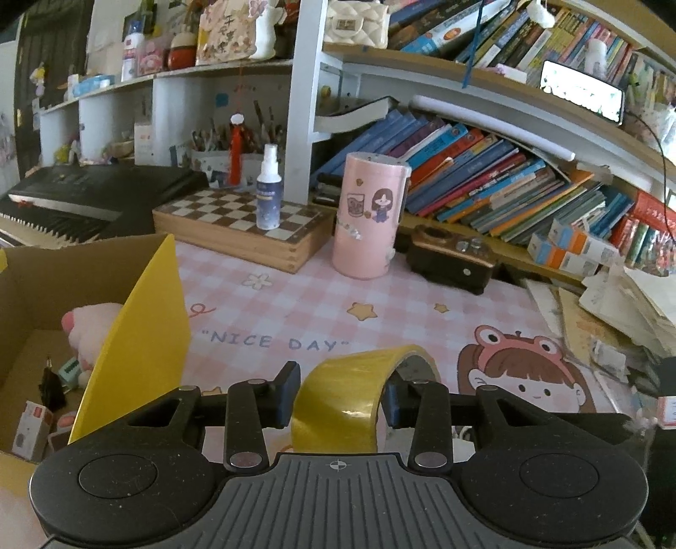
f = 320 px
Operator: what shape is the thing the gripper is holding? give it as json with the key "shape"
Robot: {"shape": "ring"}
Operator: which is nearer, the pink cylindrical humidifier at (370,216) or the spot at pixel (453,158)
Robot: pink cylindrical humidifier at (370,216)
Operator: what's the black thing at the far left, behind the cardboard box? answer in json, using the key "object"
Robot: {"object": "piano-style keyboard"}
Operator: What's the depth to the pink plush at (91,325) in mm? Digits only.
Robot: 183
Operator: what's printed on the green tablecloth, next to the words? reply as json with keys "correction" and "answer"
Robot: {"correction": "the tablecloth is pink and white checked, not green", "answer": "little stars and a flower, plus a cartoon girl further right"}
